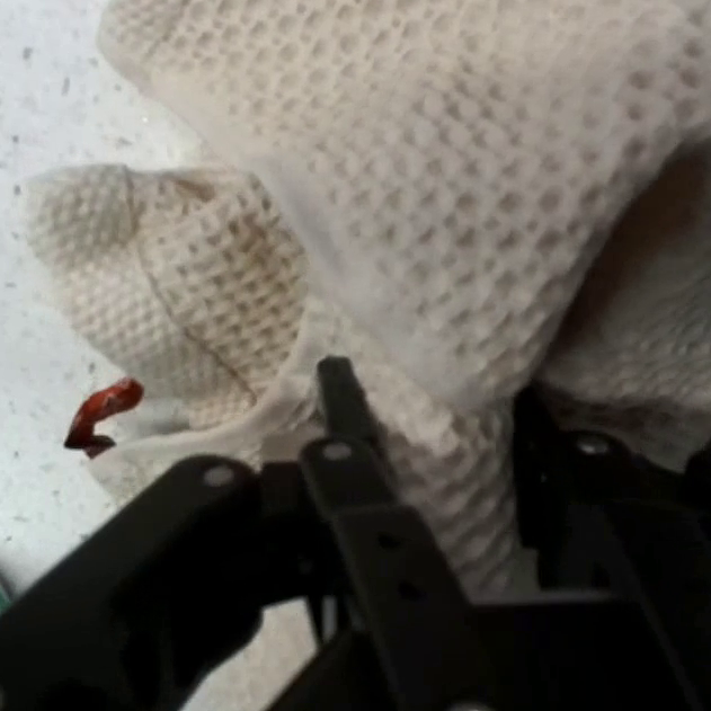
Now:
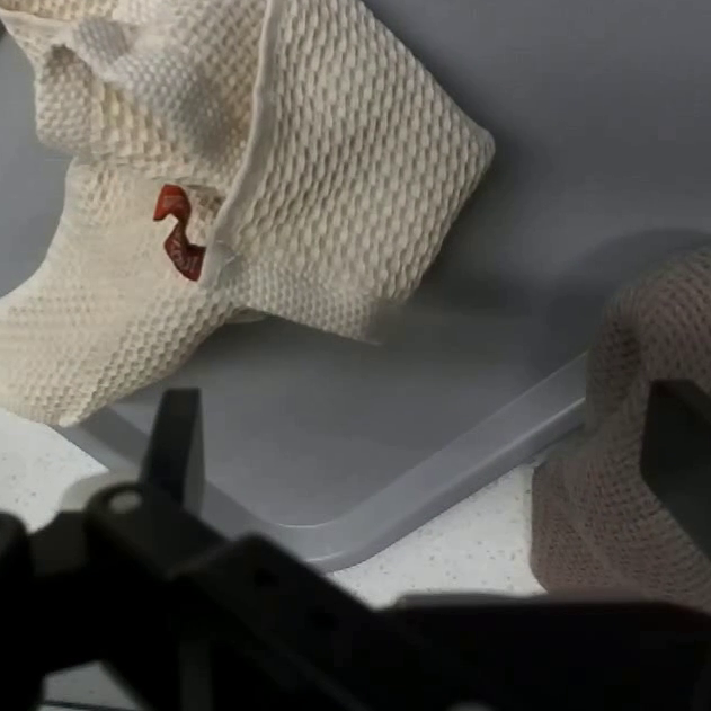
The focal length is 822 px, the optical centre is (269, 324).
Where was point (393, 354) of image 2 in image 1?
out of view
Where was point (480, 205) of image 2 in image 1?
out of view
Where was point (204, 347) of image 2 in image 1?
out of view
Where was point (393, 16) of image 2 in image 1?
out of view
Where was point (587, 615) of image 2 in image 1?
on the gripper
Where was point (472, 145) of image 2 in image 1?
out of view
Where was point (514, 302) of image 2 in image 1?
out of view
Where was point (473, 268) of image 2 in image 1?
out of view
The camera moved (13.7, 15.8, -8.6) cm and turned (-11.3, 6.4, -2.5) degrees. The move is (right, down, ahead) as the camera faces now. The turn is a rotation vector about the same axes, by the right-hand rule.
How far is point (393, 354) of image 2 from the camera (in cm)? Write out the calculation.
In image 1: out of view, so can't triangulate
Estimated depth: about 37.1 cm
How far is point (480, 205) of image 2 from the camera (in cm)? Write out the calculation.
In image 1: out of view, so can't triangulate
Estimated depth: about 33.1 cm
